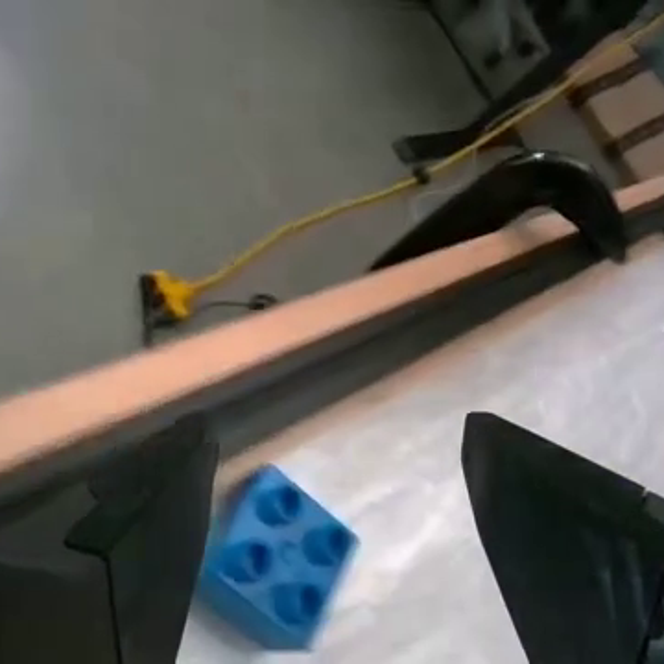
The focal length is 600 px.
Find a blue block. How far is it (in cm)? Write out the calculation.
Pixel: (281, 556)
Endpoints: (233, 626), (317, 502)
Size in the image = √((317 − 233)² + (626 − 502)²) = 150 px
Physical size ≈ 3.7 cm
Distance = focal length × physical size / size in the image = 600 × 3.7 / 150 = 14.8 cm
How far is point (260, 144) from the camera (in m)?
1.544
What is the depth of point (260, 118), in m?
1.586
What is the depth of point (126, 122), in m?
1.341
